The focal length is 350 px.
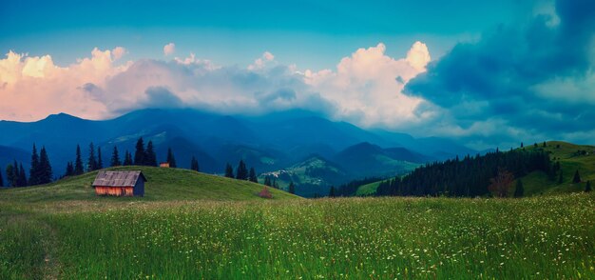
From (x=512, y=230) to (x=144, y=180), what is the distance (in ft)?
235

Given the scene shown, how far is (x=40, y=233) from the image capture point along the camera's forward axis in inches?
587

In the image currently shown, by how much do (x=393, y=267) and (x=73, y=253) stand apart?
10.6m

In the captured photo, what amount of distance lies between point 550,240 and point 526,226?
1785 mm

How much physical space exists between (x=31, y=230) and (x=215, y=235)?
8946mm

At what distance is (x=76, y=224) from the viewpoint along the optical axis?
16984 mm

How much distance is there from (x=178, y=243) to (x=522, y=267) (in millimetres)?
10357

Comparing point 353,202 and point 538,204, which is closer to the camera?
point 538,204

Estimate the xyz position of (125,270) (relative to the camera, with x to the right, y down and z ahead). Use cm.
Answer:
(-467, 355, 943)

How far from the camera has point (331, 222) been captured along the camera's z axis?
14422 mm

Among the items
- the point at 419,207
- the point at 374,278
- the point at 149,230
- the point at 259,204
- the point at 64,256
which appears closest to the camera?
the point at 374,278

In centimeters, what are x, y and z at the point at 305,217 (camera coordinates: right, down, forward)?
(37, 355, 1589)

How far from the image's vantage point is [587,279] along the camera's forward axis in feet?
20.9

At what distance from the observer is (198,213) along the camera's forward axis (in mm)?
18609

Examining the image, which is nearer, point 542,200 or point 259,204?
point 542,200

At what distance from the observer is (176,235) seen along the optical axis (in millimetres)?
13570

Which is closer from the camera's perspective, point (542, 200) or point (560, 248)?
point (560, 248)

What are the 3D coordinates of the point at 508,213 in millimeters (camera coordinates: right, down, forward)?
(8702, 3031, 14266)

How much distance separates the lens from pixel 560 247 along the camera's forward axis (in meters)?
9.02

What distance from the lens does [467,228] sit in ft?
39.2

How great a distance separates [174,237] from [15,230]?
7900 millimetres

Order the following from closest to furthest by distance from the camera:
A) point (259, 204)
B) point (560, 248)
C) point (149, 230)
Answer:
point (560, 248) < point (149, 230) < point (259, 204)

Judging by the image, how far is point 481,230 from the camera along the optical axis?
11945 millimetres
